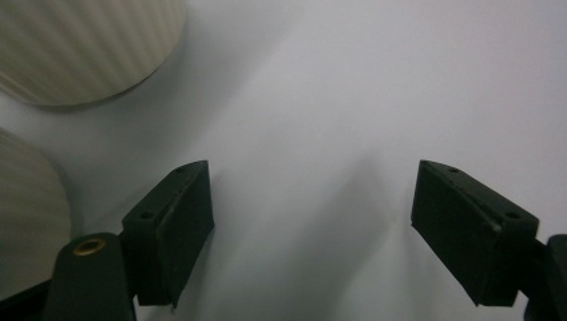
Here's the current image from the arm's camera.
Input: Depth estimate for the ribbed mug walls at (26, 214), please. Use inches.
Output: Around 3.0 inches.
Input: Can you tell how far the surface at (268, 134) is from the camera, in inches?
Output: I'd say 4.6 inches.
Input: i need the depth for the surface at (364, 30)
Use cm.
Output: Looks like 13.9 centimetres.
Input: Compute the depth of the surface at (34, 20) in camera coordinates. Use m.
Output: Close to 0.069 metres.
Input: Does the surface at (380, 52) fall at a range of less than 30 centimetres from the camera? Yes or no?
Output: yes
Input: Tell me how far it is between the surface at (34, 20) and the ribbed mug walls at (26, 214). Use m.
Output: Looks like 0.049 metres.
